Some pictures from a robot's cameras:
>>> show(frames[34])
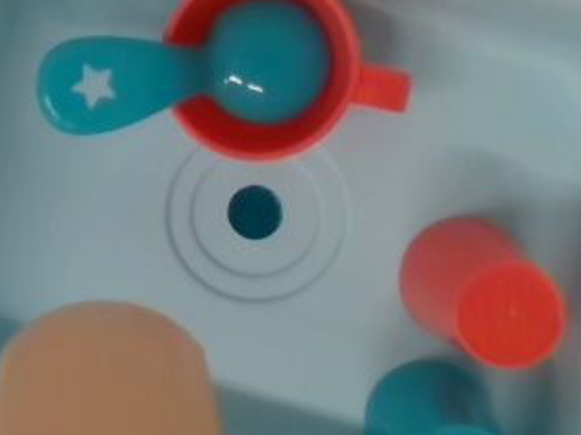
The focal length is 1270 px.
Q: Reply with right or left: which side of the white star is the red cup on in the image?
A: right
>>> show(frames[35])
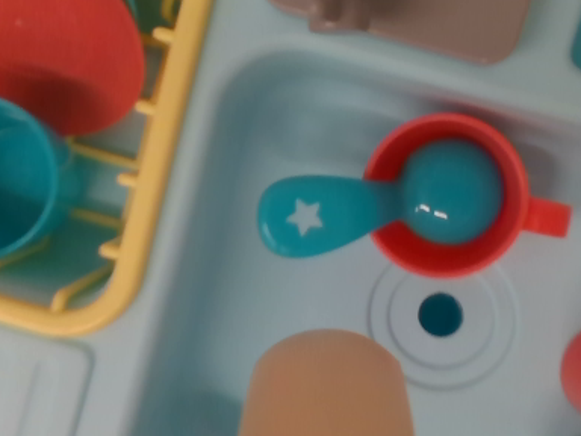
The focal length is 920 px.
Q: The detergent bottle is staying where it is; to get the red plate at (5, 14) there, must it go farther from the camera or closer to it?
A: closer
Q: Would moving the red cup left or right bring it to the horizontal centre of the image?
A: left
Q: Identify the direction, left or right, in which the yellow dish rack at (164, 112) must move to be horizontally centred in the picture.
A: right
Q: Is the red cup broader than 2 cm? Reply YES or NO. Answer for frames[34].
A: YES
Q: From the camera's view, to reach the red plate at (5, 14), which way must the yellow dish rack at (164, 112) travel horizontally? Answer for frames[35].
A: left
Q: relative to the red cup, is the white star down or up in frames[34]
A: up
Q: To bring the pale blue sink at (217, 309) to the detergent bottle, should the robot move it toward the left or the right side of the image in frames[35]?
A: right
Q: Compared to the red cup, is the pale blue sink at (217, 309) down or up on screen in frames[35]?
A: down
